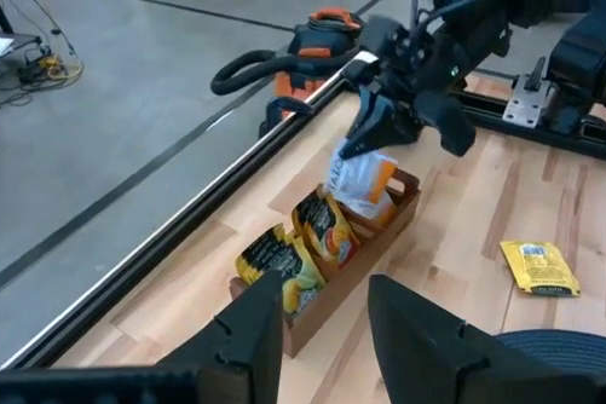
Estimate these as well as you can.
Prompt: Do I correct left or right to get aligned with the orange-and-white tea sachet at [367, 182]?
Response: Pretty sure it's right.

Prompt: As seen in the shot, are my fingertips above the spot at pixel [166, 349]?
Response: Yes.

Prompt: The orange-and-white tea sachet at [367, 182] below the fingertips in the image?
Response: No.

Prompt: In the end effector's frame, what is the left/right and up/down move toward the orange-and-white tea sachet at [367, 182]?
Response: Go 69mm right and 53mm down.

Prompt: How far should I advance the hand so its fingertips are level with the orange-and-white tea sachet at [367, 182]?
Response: I'd say 331mm.

